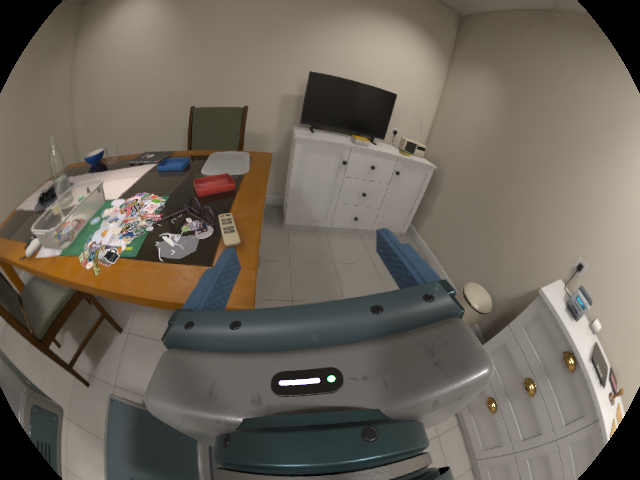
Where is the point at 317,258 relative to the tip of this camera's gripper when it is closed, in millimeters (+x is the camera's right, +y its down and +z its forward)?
(-8, 131, 1423)

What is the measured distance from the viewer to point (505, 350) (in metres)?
0.597

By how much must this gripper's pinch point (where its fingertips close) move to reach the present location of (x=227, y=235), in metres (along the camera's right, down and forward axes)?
(-0.199, -0.018, 0.285)

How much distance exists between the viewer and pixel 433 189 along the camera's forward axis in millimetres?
1774

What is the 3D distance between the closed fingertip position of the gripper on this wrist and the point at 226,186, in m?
0.559

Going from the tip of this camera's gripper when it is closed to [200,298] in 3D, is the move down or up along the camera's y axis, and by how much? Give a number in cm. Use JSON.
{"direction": "down", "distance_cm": 2.5}

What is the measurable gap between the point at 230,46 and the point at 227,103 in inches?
20.07

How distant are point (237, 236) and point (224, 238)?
0.030 meters

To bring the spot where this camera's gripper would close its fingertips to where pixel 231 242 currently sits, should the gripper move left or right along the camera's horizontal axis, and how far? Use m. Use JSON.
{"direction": "left", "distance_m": 0.182}

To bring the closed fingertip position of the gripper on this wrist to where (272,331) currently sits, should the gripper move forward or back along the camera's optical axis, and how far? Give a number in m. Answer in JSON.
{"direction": "back", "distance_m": 0.099}

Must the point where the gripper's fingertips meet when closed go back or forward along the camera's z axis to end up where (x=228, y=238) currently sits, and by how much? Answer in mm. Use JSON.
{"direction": "forward", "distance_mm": 278}

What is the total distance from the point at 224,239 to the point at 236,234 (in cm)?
3.2

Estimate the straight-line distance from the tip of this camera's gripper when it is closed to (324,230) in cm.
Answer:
171.2

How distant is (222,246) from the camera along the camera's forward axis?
43.7 centimetres

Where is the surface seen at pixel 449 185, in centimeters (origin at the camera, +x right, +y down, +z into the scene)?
(112.5, -47.3, 156.5)

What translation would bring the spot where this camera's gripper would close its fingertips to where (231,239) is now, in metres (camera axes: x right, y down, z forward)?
(-0.185, -0.008, 0.278)

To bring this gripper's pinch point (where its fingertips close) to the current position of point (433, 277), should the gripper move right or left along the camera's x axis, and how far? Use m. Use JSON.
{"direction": "right", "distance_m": 0.069}

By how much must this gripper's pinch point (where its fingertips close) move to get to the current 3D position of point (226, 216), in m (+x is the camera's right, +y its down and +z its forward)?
(-0.228, -0.067, 0.339)

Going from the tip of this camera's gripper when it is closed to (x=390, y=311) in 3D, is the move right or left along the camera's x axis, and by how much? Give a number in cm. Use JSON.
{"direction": "right", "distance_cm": 3.5}

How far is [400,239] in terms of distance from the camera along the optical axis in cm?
202.0
